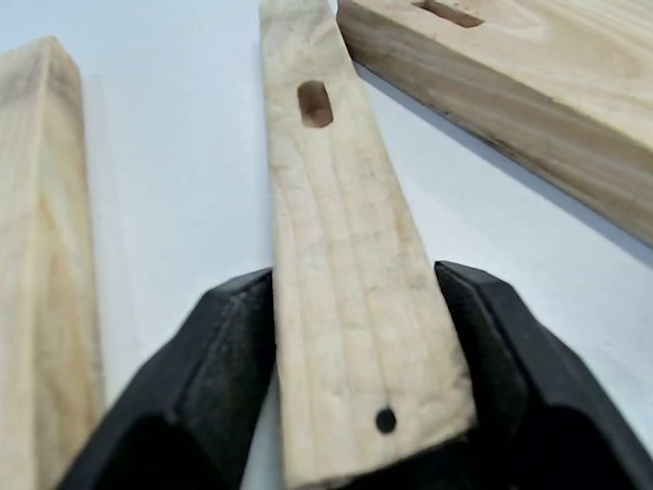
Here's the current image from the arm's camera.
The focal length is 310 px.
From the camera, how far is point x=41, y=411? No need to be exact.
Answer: 3 in
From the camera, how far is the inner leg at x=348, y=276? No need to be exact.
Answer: 3 in
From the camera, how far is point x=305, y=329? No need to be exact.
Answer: 3 in
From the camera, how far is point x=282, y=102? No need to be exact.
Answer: 5 in
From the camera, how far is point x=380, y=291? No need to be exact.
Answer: 3 in
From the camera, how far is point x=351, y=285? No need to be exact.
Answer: 3 in
